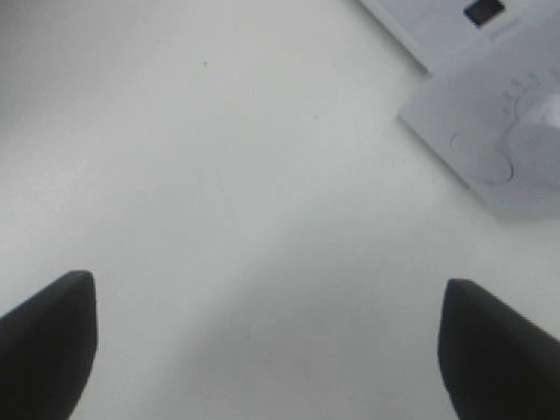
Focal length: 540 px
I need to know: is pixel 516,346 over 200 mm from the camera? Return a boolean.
False
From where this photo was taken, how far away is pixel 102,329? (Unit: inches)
10.7
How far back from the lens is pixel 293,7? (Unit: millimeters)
313
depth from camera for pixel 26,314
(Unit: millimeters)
92
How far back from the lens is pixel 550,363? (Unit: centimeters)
9.1
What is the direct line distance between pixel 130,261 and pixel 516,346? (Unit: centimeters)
21.4
